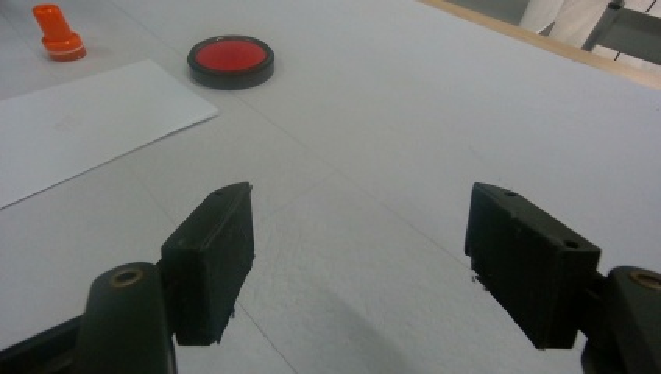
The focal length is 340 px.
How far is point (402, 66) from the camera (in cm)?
30.5
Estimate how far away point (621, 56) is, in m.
1.462
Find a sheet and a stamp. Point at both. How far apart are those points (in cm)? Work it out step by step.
Sheet: at (86, 120), depth: about 22.3 cm
Stamp: at (56, 33), depth: about 26.2 cm
Difference across the image: about 9.1 cm
Depth difference = 26.2 - 22.3 = 3.9 cm
Straight-line distance = sqrt(difference across the image^2 + depth difference^2) = sqrt(9.1^2 + 3.9^2) = 9.9 cm
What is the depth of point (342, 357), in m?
0.136
